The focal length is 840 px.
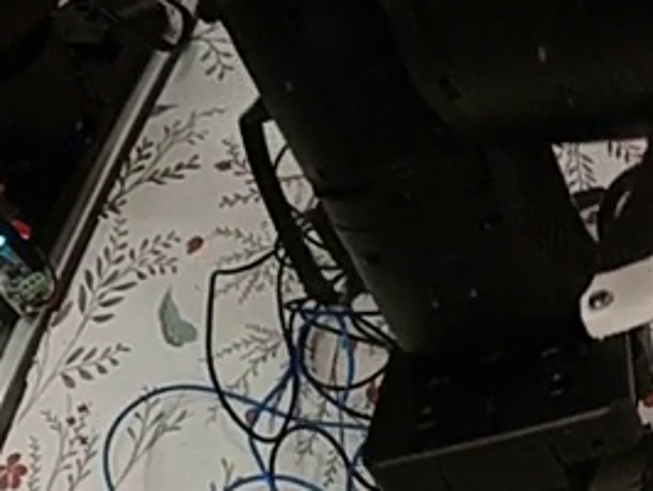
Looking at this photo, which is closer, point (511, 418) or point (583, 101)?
point (583, 101)

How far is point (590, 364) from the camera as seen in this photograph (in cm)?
17.9

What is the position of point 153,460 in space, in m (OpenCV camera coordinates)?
(-0.066, 0.081, 0.306)

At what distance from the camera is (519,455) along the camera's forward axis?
0.582 feet

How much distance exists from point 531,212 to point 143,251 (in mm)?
223

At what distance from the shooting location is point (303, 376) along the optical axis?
319mm

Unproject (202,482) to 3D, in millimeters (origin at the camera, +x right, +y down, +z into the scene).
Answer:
(-47, 87, 299)

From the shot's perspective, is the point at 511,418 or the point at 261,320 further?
the point at 261,320

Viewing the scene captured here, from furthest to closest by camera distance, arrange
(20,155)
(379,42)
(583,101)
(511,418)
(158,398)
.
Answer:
(20,155)
(158,398)
(511,418)
(379,42)
(583,101)

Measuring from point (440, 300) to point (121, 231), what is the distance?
0.716 feet

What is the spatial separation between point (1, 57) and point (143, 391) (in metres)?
0.152

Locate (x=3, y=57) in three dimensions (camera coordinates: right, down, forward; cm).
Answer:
(-13.9, -7.8, 33.5)

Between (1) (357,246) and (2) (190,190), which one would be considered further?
(2) (190,190)

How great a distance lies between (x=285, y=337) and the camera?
32.9cm

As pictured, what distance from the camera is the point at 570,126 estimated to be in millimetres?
130

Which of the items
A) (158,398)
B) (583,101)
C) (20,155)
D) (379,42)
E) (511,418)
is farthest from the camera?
(20,155)

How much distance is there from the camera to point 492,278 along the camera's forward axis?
0.594 feet

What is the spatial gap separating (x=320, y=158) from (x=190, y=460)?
17.0 cm

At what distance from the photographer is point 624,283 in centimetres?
17.5

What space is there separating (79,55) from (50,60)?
0.256ft

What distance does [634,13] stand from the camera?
0.345ft

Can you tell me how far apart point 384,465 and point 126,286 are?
0.645ft

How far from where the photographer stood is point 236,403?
0.316 m
